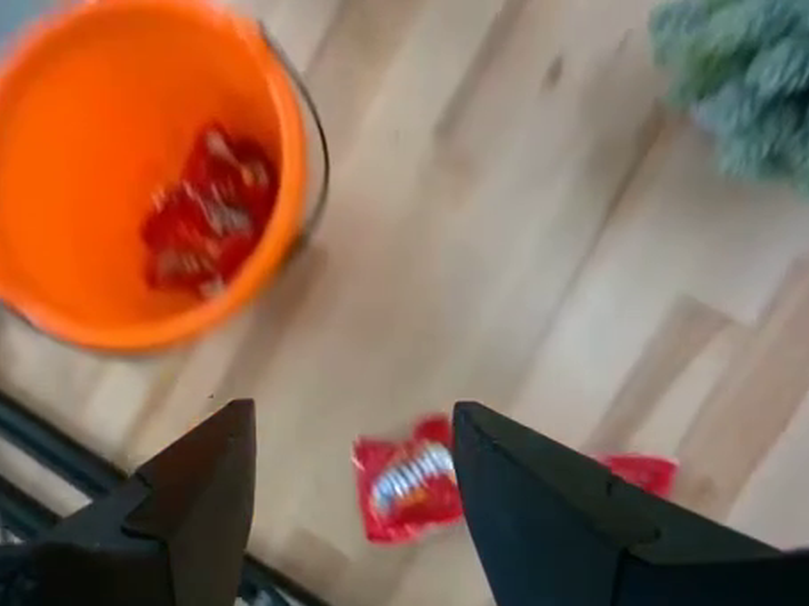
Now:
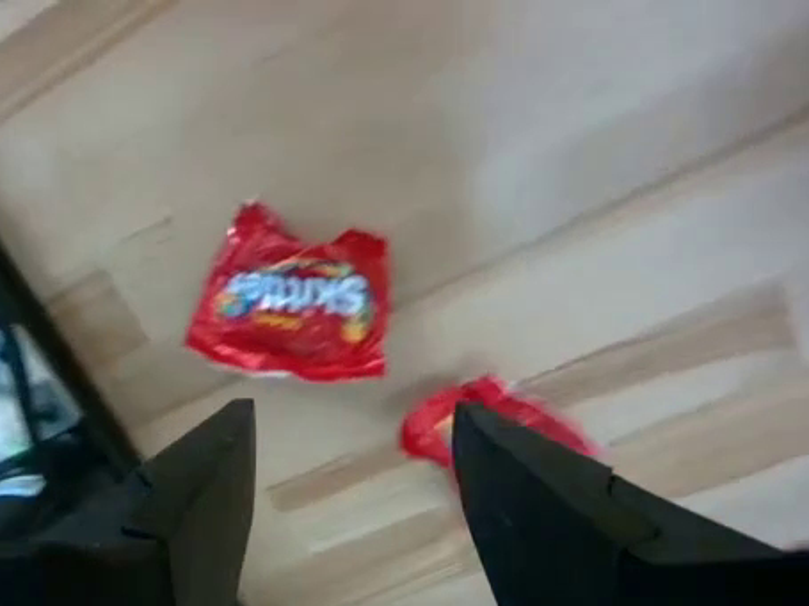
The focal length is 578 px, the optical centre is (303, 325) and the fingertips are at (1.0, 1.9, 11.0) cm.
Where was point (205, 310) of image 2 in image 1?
[368, 515]
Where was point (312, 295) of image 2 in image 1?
[420, 470]
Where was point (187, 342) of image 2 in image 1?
[370, 540]
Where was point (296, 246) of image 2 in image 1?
[395, 448]
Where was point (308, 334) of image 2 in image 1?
[434, 494]
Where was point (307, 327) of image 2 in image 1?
[431, 490]
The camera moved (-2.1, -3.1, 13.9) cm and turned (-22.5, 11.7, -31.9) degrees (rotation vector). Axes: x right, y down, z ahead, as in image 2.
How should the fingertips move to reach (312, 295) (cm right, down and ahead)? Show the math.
Match in image 1: (420, 470)
Lens distortion: small
Without the rotation = (420, 470) rotated by (22.5, -11.7, 31.9) degrees = (274, 256)
Parallax in y = 256 - 295 = -39 px
Pixels from centre = 256 - 325 = -69 px
Depth = (focal length * move down - pixels from centre * move ahead) / parallax = (578 * (-3.1) - (-69) * 13.9) / (-39) = (-1791.8 - (-959.1)) / (-39) = -832.7 / (-39) = 21.4 cm
Right of the camera = (x - centre x) * depth / focal length = (312 - 303) * 21.4 / 578 = 0.3 cm
Down from the camera = (y - centre y) * depth / focal length = (295 - 325) * 21.4 / 578 = -1.1 cm
Offset = (right, down, depth) - fingertips = (0.3, -1.1, 21.4) - (1.0, 1.9, 11.0) = (-0.7, -3.0, 10.4) cm
Is that point where the fingertips would close? no
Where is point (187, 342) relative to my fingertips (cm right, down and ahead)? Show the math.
Match in image 1: (370, 540)
Lens distortion: small
Without the rotation = (370, 540) rotated by (22.5, -11.7, 31.9) degrees = (198, 286)
Parallax in y = 286 - 342 = -56 px
Pixels from centre = 286 - 325 = -39 px
Depth = (focal length * move down - pixels from centre * move ahead) / parallax = (578 * (-3.1) - (-39) * 13.9) / (-56) = (-1791.8 - (-542.1)) / (-56) = -1249.7 / (-56) = 22.3 cm
Right of the camera = (x - centre x) * depth / focal length = (187 - 303) * 22.3 / 578 = -4.5 cm
Down from the camera = (y - centre y) * depth / focal length = (342 - 325) * 22.3 / 578 = 0.7 cm
Offset = (right, down, depth) - fingertips = (-4.5, 0.7, 22.3) - (1.0, 1.9, 11.0) = (-5.5, -1.2, 11.3) cm
Is that point where the fingertips would close? no
